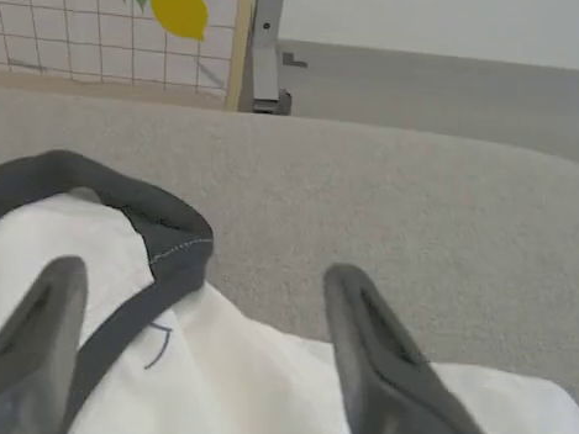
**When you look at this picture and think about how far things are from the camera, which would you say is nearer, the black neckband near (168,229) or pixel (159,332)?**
Pixel (159,332) is nearer.

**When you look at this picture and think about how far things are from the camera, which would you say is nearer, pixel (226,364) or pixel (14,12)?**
Pixel (226,364) is nearer.

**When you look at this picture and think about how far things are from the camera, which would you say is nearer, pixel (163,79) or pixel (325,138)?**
Pixel (325,138) is nearer.

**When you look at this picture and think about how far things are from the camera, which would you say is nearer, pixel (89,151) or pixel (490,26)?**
Pixel (89,151) is nearer.

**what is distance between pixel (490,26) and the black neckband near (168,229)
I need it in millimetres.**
About 946 mm.

